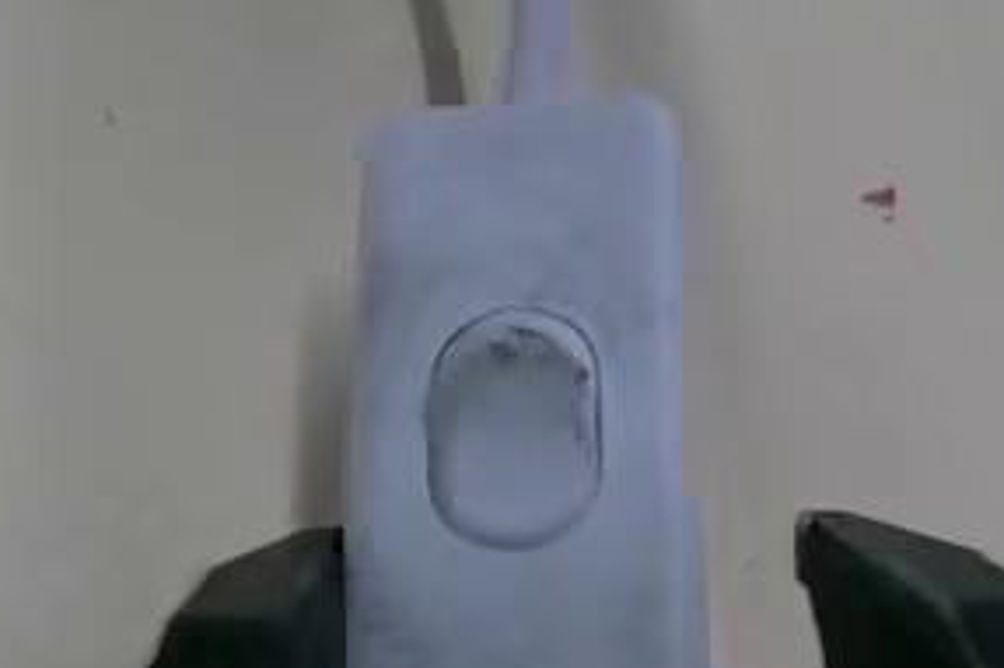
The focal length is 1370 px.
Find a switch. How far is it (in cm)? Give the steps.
Pixel: (522, 529)
Edges: (512, 313), (512, 547)
Size in pixels = 547 - 313 = 234 px
True size ~ 1.7 cm
Depth = focal length * true size / size in pixels = 1370 * 1.7 / 234 = 10.0 cm
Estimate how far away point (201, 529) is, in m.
0.119
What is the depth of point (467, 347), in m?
0.099
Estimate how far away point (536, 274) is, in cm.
10.0
